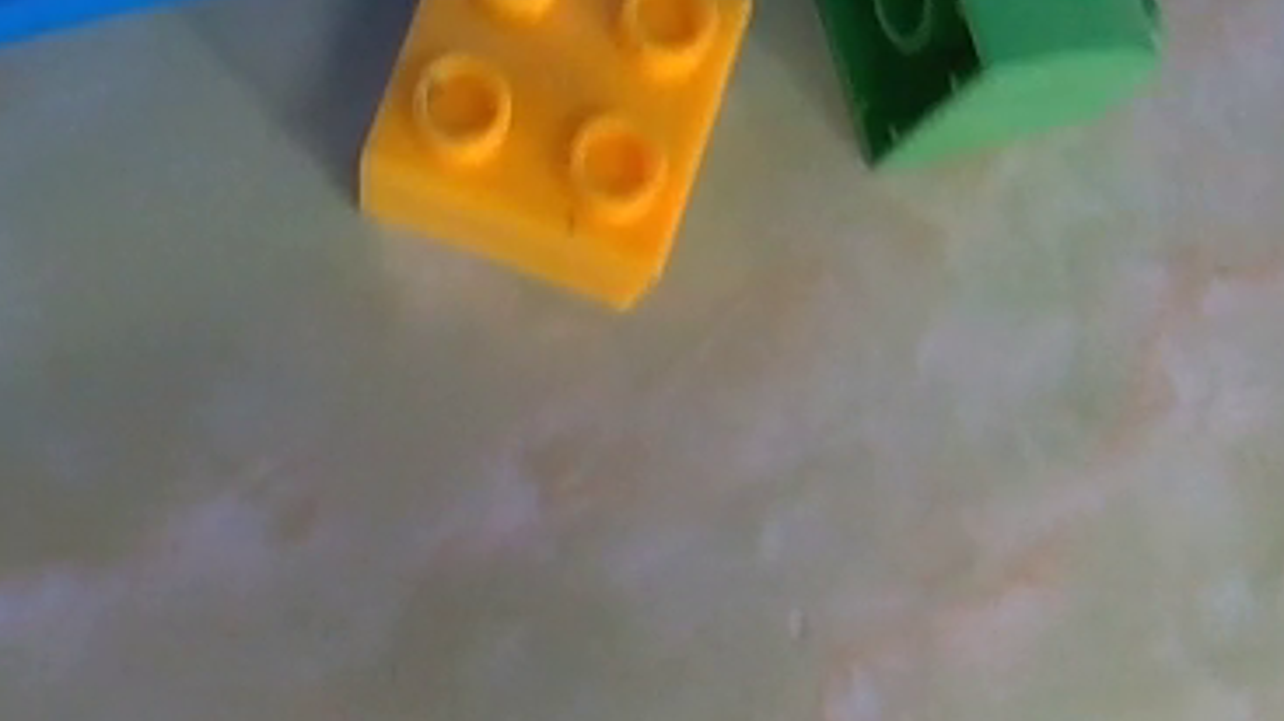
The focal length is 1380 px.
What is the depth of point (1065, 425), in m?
0.160
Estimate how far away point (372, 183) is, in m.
0.140
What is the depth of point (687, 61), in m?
0.134
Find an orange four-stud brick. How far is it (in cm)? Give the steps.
Location: (551, 103)
Opposite edges: (402, 42), (703, 155)
Size in pixels = √((703 − 402)² + (155 − 42)²) = 322 px
Physical size ≈ 3.2 cm
Depth = focal length × physical size / size in pixels = 1380 × 3.2 / 322 = 13.7 cm
